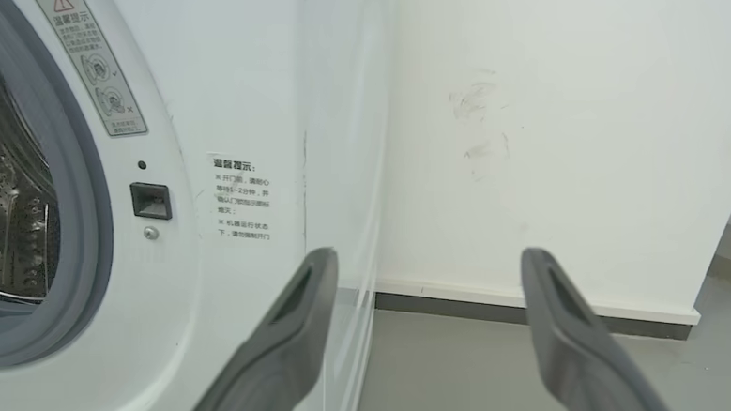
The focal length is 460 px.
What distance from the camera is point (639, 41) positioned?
2.478 feet

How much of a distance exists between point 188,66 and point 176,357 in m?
0.200

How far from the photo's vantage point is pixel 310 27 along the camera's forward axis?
242mm

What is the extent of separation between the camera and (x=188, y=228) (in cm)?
30.6

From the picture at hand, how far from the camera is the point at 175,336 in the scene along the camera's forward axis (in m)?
0.336

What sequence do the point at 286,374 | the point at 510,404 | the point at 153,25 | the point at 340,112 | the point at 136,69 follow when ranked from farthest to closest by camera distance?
the point at 510,404
the point at 340,112
the point at 136,69
the point at 153,25
the point at 286,374

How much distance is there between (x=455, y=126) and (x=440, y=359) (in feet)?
1.477

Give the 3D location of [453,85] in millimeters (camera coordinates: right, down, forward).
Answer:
(160, -216, 839)

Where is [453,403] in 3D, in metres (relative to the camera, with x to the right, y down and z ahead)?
(0.151, 0.343, 0.768)

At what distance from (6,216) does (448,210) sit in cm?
70.7

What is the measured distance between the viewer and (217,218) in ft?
0.913

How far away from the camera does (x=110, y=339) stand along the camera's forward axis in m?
0.359

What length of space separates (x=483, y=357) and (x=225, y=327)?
0.686 metres

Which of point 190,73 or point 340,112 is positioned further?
point 340,112

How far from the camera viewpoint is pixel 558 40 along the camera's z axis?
0.780 metres

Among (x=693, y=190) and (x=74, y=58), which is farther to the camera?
(x=693, y=190)

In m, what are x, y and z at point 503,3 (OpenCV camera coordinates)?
(0.232, -0.341, 0.776)

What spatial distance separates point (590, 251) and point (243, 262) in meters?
0.814

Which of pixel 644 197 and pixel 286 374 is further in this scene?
pixel 644 197

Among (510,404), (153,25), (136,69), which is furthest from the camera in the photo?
(510,404)

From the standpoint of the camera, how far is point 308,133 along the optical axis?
26.2cm

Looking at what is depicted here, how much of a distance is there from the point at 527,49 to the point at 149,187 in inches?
27.34

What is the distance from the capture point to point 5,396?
1.320 feet
